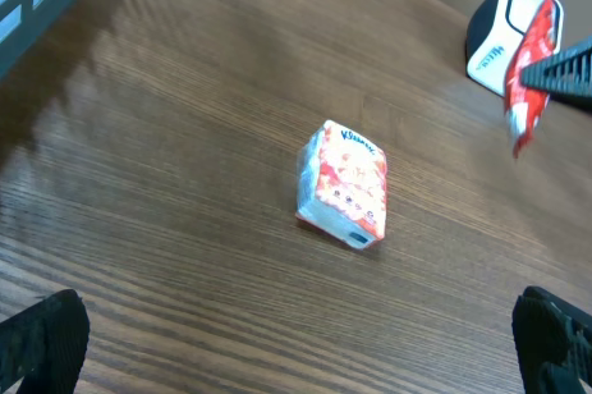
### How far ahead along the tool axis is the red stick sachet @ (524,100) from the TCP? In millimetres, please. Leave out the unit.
212

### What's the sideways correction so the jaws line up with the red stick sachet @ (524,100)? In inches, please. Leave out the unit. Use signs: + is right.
+6.2

